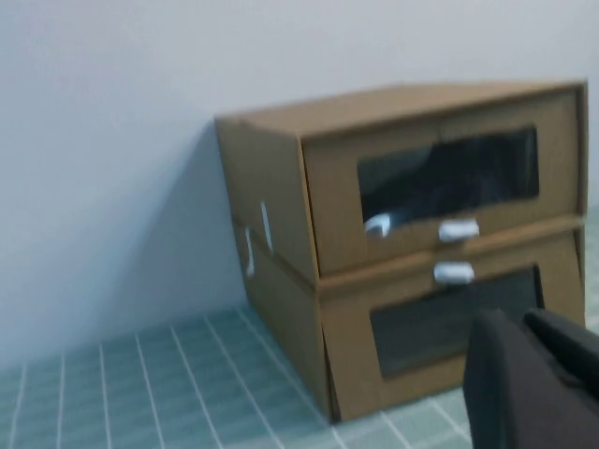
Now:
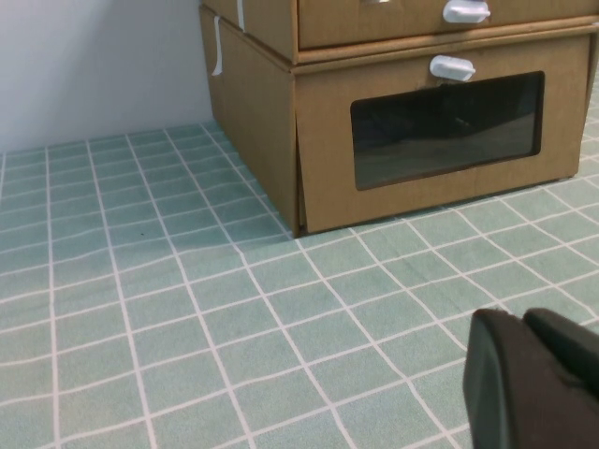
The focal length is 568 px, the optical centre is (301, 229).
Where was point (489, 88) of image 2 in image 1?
[489, 283]
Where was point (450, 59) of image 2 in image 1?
[450, 264]
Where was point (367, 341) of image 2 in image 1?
out of view
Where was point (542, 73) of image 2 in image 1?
[536, 266]
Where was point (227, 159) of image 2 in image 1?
[263, 343]
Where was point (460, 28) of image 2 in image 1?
[456, 240]
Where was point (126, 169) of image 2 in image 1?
[173, 361]
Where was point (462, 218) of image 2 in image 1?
hidden
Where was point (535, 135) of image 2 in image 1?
hidden
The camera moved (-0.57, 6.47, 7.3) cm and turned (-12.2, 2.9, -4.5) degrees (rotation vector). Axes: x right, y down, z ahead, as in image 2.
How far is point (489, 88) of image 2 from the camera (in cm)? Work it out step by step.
Same point in image 1: (489, 283)
Lens distortion: small
Without the rotation = (489, 283) rotated by (12.2, -2.9, 4.5) degrees = (458, 175)
Parallax in y = 175 − 88 = 87 px
Pixels from centre = 175 − 229 = -54 px
Depth = (focal length × move down − pixels from centre × move ahead) ÷ parallax = (568 × 6.47 − (-54) × 7.3) ÷ 87 = (3674.96 − (-394.2)) ÷ 87 = 4069.16 ÷ 87 = 46.8 cm
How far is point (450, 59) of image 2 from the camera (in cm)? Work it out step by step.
Same point in image 1: (450, 264)
Lens distortion: small
Without the rotation = (450, 264) rotated by (12.2, -2.9, 4.5) degrees = (422, 153)
Parallax in y = 153 − 59 = 94 px
Pixels from centre = 153 − 229 = -76 px
Depth = (focal length × move down − pixels from centre × move ahead) ÷ parallax = (568 × 6.47 − (-76) × 7.3) ÷ 94 = (3674.96 − (-554.8)) ÷ 94 = 4229.76 ÷ 94 = 45.0 cm
